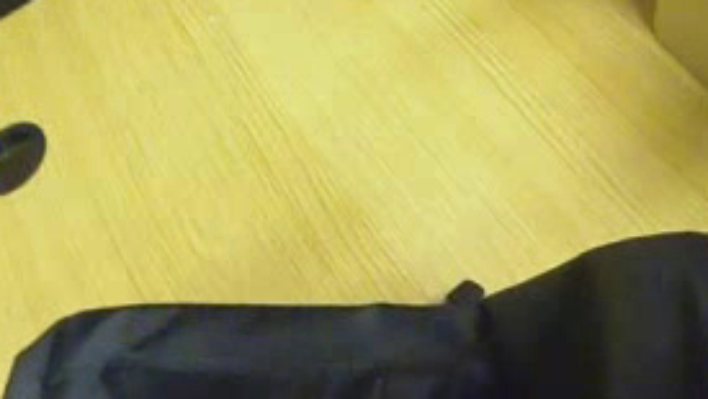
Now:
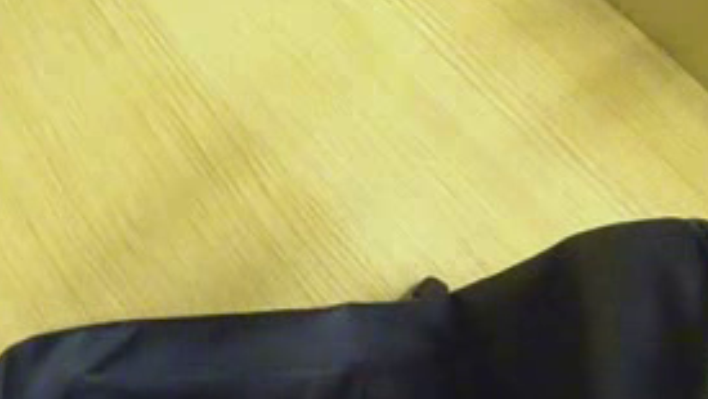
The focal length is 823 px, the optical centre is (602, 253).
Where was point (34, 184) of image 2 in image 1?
[113, 185]
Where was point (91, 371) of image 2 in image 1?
[131, 349]
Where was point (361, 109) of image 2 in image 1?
[423, 137]
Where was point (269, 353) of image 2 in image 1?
[299, 345]
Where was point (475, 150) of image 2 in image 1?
[526, 181]
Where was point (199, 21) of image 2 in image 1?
[280, 49]
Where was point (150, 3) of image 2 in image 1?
[236, 30]
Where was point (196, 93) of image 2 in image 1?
[271, 115]
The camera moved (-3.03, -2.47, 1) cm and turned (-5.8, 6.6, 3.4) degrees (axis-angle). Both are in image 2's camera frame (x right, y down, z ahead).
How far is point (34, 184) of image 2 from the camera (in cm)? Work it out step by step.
In image 1: (113, 185)
Lens distortion: too large to triangulate
Estimated depth: about 39.1 cm
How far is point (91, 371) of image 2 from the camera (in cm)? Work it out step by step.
In image 1: (131, 349)
Lens distortion: too large to triangulate
Estimated depth: about 30.5 cm
